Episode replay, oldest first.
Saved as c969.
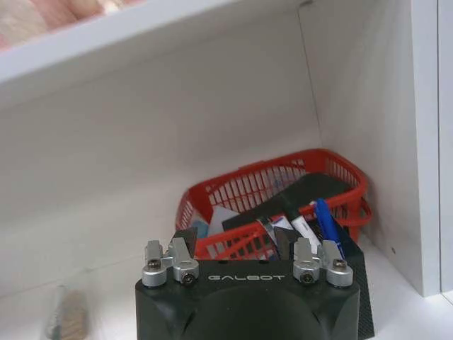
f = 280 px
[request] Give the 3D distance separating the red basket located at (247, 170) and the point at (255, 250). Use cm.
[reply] 17.2 cm
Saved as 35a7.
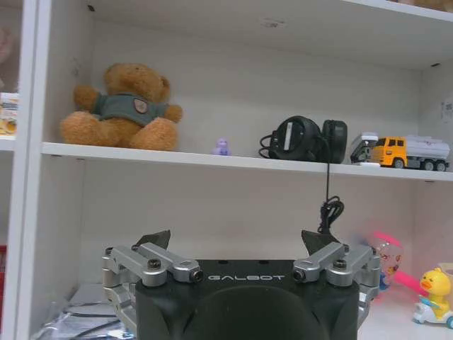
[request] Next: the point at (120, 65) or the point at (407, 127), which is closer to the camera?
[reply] the point at (120, 65)
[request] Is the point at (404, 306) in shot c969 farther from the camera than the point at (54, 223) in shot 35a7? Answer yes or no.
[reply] no
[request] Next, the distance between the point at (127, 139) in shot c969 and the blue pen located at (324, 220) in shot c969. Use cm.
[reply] 32.9 cm
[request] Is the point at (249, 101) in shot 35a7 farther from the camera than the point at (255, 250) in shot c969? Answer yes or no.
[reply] yes
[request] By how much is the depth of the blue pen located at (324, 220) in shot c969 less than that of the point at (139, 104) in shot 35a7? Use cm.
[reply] 29.4 cm
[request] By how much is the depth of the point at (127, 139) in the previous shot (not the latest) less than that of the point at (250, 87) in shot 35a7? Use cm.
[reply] 29.5 cm
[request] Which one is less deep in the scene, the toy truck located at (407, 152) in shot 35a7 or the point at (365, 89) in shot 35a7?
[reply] the toy truck located at (407, 152) in shot 35a7
